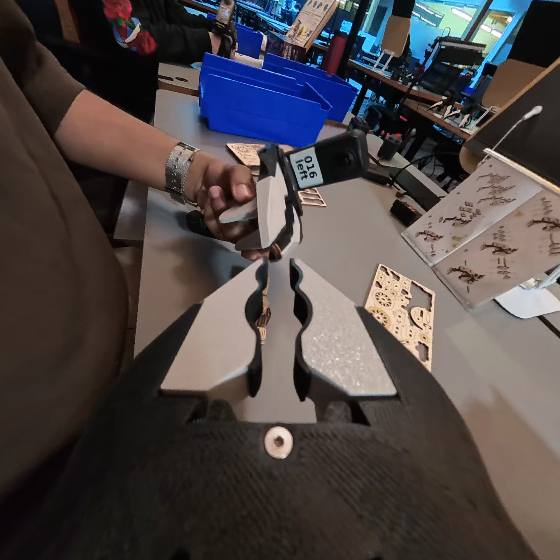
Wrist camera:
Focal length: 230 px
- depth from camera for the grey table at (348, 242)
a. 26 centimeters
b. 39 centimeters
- b
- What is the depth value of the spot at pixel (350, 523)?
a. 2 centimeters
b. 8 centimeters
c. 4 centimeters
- c
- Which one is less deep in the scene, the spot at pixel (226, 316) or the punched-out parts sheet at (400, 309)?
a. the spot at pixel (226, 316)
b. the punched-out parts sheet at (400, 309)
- a
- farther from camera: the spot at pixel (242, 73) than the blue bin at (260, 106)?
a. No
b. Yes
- b
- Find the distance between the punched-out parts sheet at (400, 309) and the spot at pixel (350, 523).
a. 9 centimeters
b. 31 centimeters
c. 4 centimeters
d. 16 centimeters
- b
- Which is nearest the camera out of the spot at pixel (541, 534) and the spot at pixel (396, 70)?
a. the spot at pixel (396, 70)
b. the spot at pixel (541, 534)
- b
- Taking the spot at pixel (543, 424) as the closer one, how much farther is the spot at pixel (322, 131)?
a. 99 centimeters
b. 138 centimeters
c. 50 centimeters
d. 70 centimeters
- c
